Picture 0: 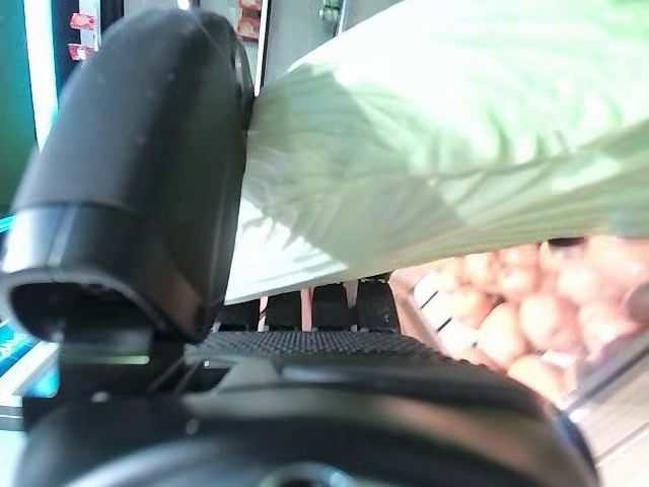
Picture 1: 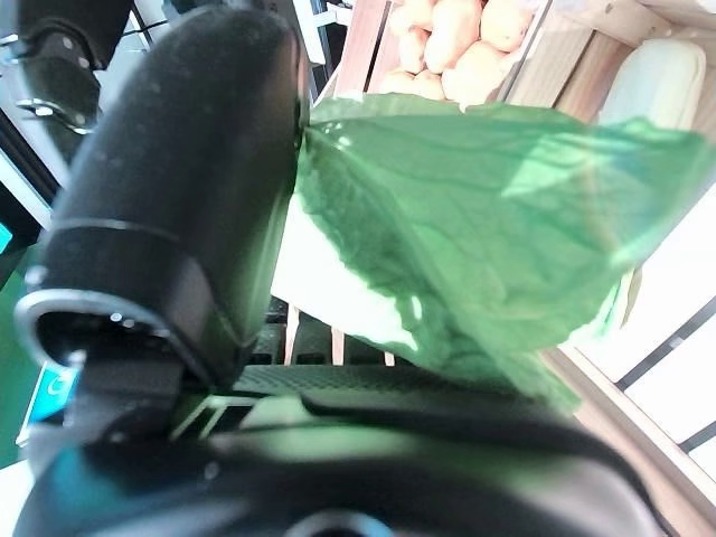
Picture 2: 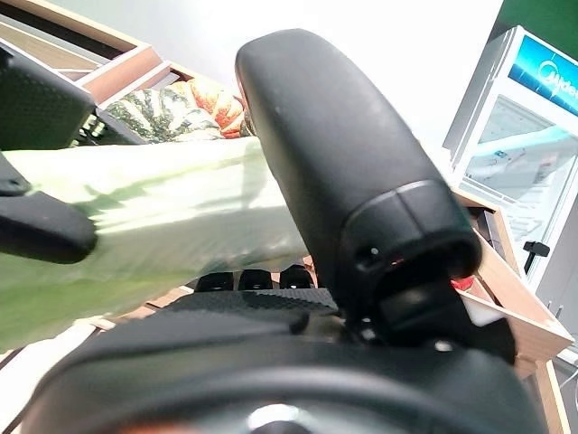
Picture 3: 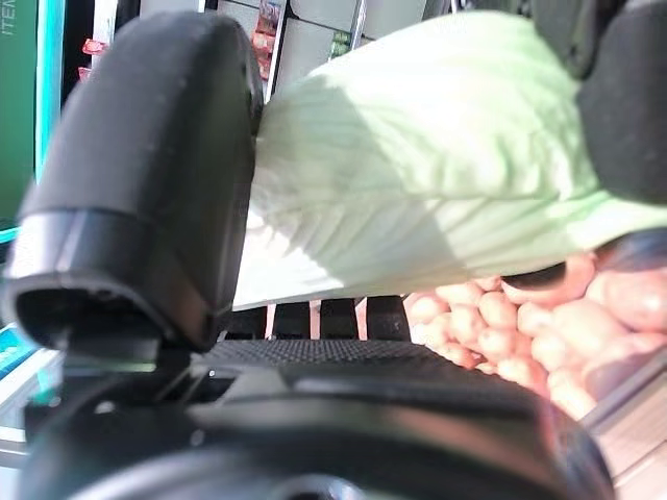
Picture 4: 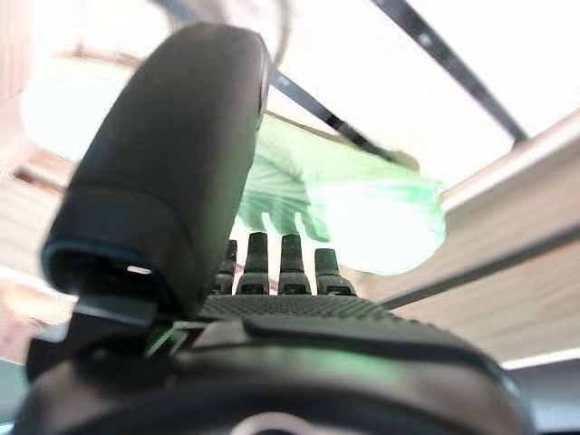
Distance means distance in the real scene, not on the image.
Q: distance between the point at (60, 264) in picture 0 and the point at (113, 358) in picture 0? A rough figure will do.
The point at (60, 264) in picture 0 and the point at (113, 358) in picture 0 sit about 2 centimeters from each other.
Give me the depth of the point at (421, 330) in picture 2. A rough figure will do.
The range from the camera to the point at (421, 330) in picture 2 is 5 centimeters.
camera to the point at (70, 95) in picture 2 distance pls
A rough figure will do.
The image puts the point at (70, 95) in picture 2 at a depth of 16 centimeters.
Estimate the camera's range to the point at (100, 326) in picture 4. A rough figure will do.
The image puts the point at (100, 326) in picture 4 at a depth of 5 centimeters.
